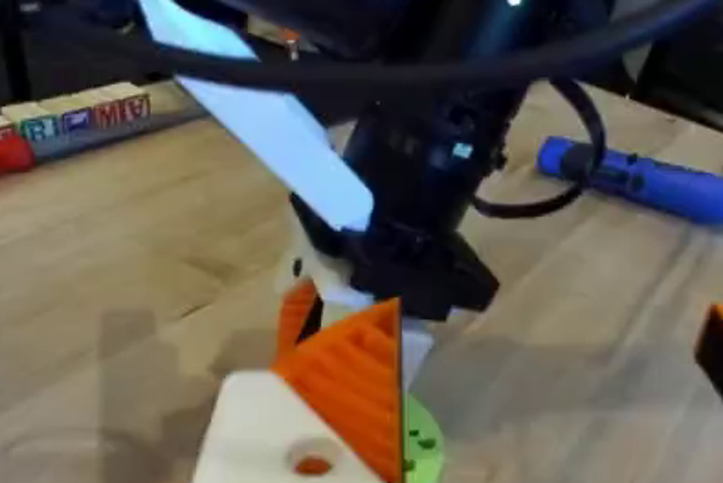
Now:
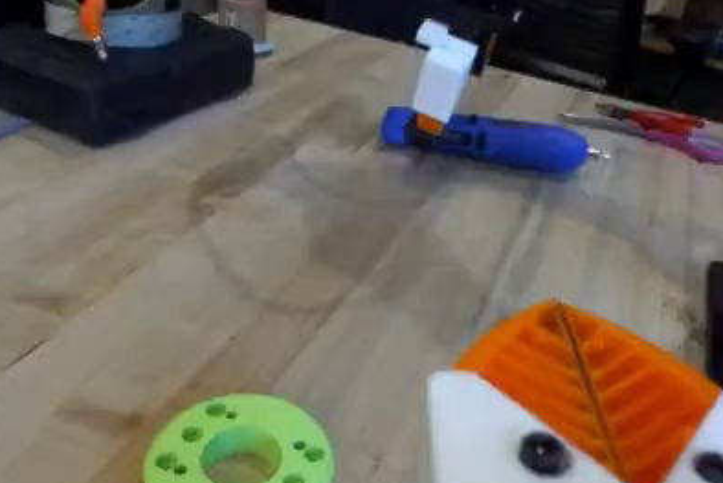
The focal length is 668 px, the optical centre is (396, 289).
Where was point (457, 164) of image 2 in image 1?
[611, 201]
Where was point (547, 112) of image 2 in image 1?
[711, 162]
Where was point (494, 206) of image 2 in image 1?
[642, 248]
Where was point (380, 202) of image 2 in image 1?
[527, 227]
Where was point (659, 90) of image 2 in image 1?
out of view
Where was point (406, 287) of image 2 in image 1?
[542, 312]
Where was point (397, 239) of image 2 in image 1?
[539, 264]
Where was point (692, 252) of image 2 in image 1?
out of view
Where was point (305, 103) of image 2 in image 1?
hidden
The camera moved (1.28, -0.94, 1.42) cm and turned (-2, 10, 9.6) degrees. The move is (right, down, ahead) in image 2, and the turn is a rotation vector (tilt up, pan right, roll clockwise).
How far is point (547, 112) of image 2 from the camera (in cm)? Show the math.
In image 1: (711, 162)
Lens distortion: small
Corrected for the turn = (711, 162) rotated by (2, -10, -9.6) degrees = (555, 107)
Disparity in x = 555 − 547 = 8 px, too small to triangulate
Depth by eye ≈ 81.6 cm
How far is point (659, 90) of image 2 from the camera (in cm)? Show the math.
In image 1: out of view, so can't triangulate
Depth by eye ≈ 189.1 cm
